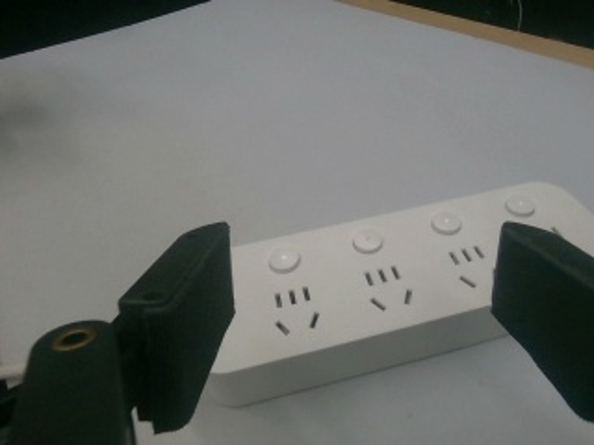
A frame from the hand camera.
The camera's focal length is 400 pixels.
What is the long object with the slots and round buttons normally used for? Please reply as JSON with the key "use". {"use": "supplying electricity to several plugged-in devices"}
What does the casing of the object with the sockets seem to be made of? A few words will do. Smooth, hard plastic
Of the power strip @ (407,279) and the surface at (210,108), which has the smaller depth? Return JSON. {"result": "power strip @ (407,279)"}
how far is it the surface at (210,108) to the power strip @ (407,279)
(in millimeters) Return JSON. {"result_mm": 273}
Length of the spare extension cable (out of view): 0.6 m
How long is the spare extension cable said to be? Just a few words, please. 0.6 m
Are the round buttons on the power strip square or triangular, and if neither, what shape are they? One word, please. Round
